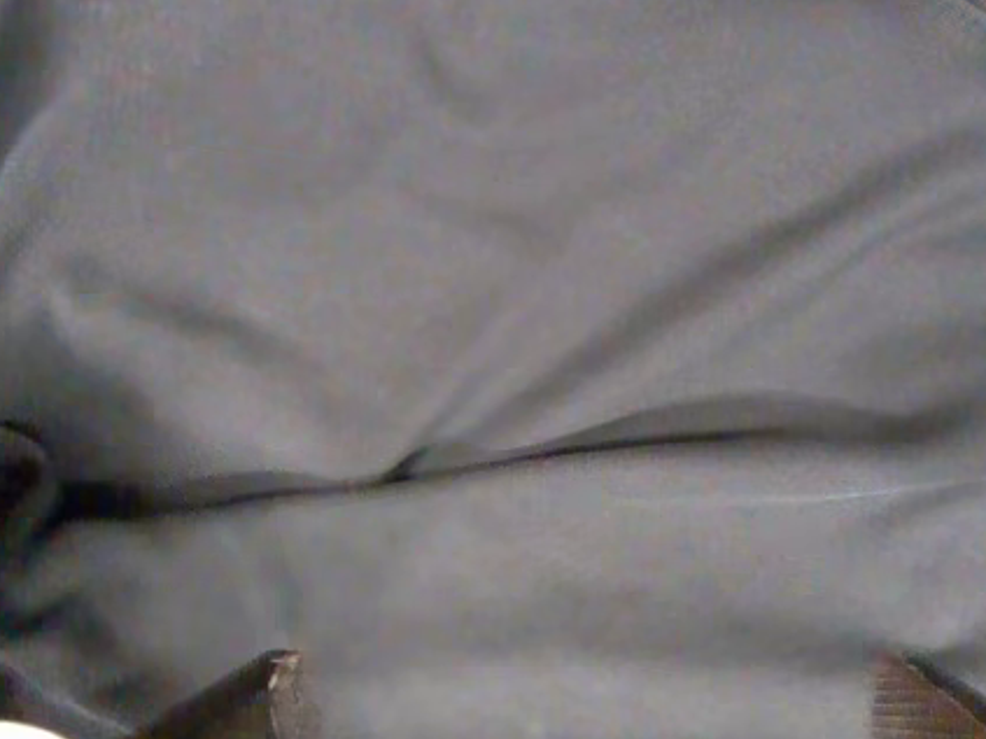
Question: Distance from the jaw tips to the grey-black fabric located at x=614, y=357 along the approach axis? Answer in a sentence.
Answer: Along the tool axis, the grey-black fabric located at x=614, y=357 sits beyond the tool tip by 165 mm.

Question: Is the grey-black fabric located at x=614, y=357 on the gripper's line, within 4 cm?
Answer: Yep.

